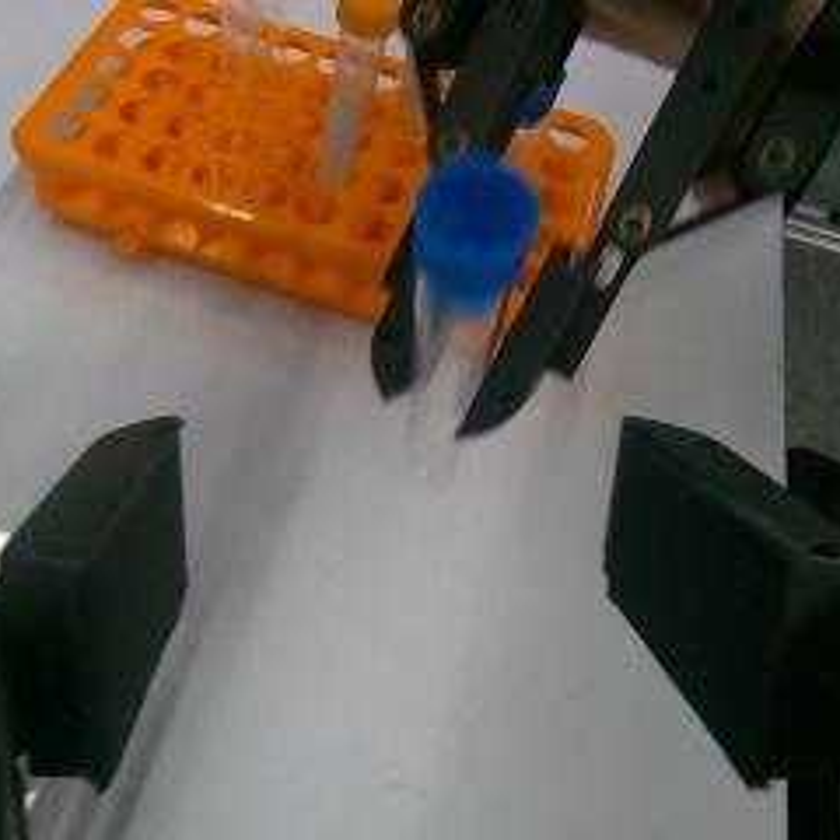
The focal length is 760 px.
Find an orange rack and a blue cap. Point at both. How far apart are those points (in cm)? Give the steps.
Orange rack: pixel (166, 148), depth: about 31.8 cm
Blue cap: pixel (474, 201), depth: about 10.3 cm
Gap in the image plane: about 12.2 cm
Depth gap = 31.8 - 10.3 = 21.5 cm
Straight-line distance = sqrt(gap in the image plane^2 + depth gap^2) = sqrt(12.2^2 + 21.5^2) = 24.7 cm
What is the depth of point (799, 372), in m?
1.174
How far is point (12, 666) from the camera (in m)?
0.071
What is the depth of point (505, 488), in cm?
31.0
